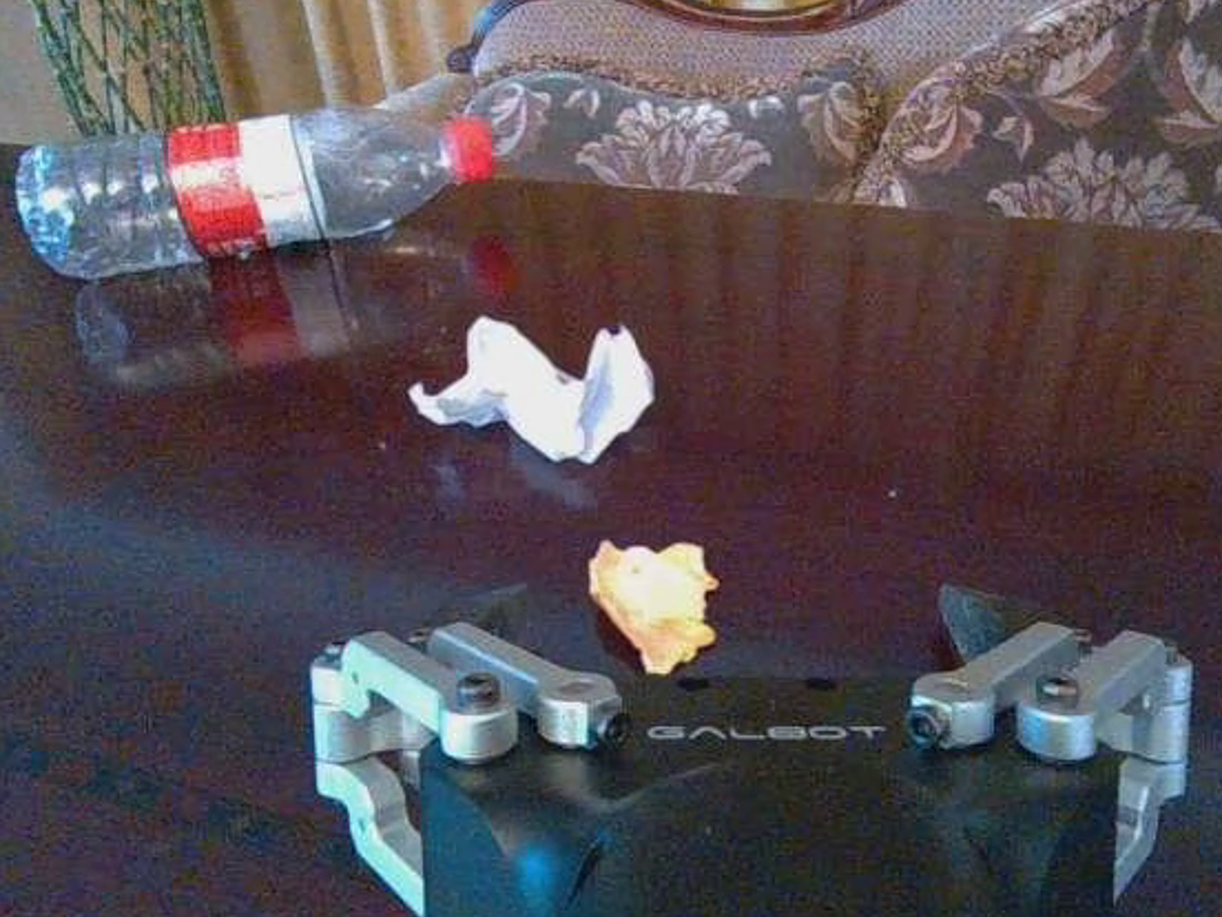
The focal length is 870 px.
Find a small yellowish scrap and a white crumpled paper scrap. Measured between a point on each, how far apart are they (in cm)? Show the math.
Small yellowish scrap: pixel (654, 603), depth ≈ 22.4 cm
White crumpled paper scrap: pixel (539, 395), depth ≈ 27.8 cm
Offset in the image plane ≈ 6.7 cm
Depth offset = 27.8 - 22.4 = 5.4 cm
Distance = sqrt(offset in the image plane^2 + depth offset^2) = sqrt(6.7^2 + 5.4^2) = 8.6 cm
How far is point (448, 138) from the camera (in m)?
0.438
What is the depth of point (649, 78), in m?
1.452
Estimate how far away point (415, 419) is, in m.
0.304
